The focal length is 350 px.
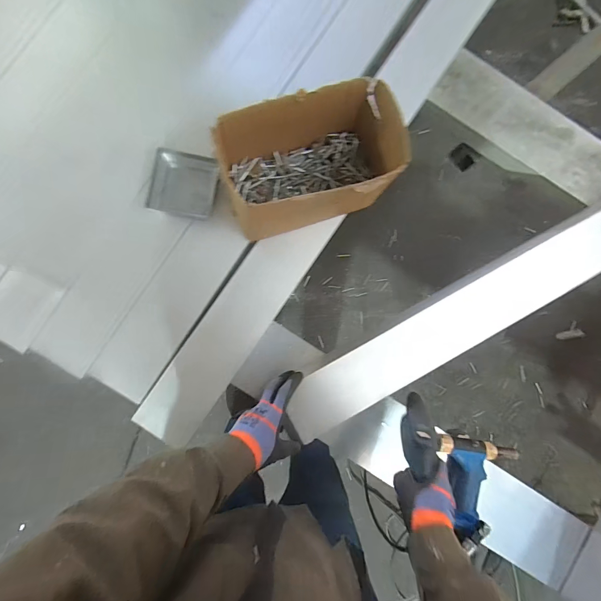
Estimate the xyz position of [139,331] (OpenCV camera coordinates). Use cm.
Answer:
(-26.6, 5.2, 58.7)

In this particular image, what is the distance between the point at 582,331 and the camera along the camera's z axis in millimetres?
1318

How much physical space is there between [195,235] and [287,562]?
485 millimetres

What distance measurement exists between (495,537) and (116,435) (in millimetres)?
1168

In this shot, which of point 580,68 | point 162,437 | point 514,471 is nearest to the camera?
point 162,437

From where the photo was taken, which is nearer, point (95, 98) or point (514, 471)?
point (95, 98)

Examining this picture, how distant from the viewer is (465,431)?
1334 mm

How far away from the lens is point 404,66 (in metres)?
0.661

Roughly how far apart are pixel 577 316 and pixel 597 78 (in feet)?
3.123

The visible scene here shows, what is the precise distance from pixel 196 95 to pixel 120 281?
1.152 ft

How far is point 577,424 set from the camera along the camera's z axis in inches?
53.12

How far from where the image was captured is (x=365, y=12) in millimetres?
661

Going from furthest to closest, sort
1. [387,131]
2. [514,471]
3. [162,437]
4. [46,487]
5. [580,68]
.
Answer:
1. [514,471]
2. [46,487]
3. [580,68]
4. [162,437]
5. [387,131]

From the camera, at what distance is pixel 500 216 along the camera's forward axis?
1.352 m

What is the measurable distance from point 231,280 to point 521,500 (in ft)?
2.479

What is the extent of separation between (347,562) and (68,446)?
111.4cm

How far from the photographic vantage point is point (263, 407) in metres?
0.556

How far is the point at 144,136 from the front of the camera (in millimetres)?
603

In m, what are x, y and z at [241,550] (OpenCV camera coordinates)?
(-0.071, 0.303, 0.429)

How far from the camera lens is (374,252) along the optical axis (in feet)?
4.239

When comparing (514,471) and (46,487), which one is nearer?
(46,487)

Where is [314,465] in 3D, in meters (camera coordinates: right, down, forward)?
(0.034, 0.411, 0.882)

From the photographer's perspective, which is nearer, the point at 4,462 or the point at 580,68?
the point at 580,68
